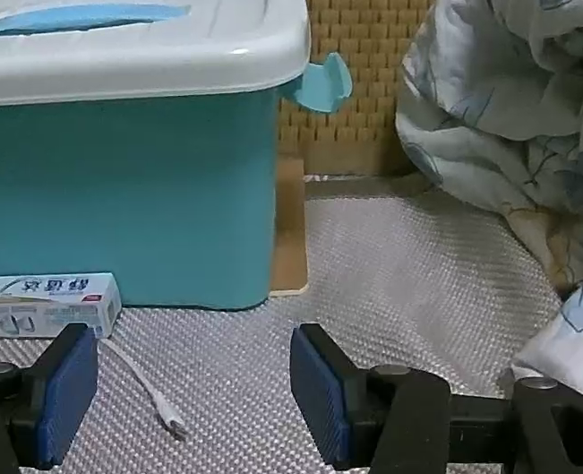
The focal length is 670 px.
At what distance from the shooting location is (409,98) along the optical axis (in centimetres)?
48.0

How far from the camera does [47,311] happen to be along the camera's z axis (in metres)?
0.349

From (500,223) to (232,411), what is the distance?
215 millimetres

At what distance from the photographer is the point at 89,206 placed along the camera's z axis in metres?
0.346

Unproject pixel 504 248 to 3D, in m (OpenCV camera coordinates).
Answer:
(0.134, 0.009, 0.405)

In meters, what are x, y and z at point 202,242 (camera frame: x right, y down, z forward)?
(-0.048, 0.003, 0.362)

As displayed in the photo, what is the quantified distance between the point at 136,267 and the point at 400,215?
0.205m

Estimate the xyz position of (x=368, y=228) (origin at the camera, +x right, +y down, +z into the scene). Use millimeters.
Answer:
(55, -6, 472)

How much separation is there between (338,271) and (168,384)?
0.458ft

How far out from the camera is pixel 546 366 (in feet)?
0.974

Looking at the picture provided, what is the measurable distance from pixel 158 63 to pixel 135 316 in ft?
0.523

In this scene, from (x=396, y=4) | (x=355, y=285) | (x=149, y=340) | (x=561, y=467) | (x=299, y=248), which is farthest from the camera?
(x=396, y=4)

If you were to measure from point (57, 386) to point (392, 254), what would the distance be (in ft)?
1.175

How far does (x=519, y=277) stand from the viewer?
385mm

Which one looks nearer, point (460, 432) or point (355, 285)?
point (460, 432)

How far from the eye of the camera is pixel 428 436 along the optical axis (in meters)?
0.081

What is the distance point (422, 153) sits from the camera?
1.508ft

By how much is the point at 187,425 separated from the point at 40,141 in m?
0.160

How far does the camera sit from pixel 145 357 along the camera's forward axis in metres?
0.351

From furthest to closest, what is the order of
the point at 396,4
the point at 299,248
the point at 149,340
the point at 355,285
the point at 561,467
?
the point at 396,4
the point at 299,248
the point at 355,285
the point at 149,340
the point at 561,467

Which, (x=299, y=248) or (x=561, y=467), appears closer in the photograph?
(x=561, y=467)

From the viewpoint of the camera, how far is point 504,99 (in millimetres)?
413

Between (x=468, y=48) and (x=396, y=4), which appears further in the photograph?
(x=396, y=4)
